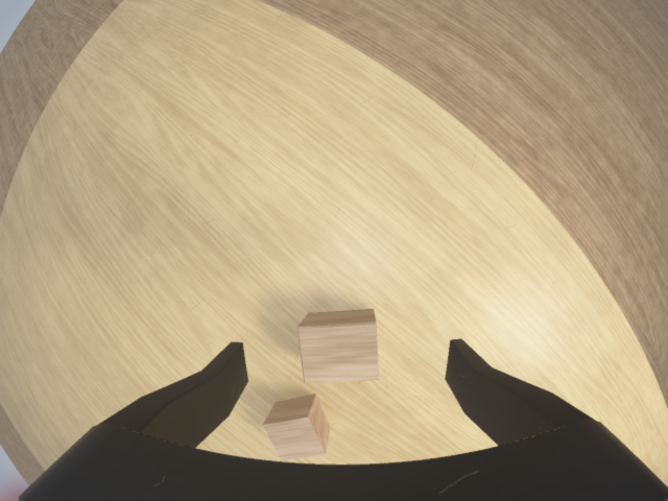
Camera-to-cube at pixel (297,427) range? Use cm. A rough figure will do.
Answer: The camera is 19 cm from the cube at pixel (297,427).
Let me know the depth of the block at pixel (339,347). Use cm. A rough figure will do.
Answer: The block at pixel (339,347) sits about 18 cm away.
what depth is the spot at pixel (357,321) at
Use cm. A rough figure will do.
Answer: Roughly 18 cm.
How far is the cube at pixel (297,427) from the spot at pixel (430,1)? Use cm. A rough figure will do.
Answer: It's about 131 cm.
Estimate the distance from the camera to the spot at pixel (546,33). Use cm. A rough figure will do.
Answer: Its depth is about 76 cm.
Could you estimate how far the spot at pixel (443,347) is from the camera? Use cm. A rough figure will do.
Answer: Roughly 22 cm from the viewpoint.
